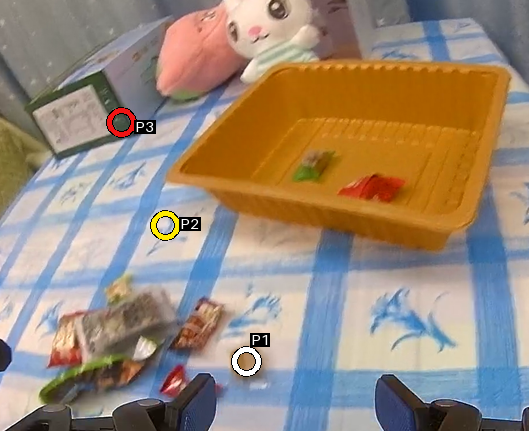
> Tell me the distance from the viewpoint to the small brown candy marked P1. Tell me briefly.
Close to 0.285 meters.
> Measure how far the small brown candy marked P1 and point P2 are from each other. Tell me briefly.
About 0.218 meters, straight-line.
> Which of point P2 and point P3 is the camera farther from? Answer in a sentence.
It's point P3.
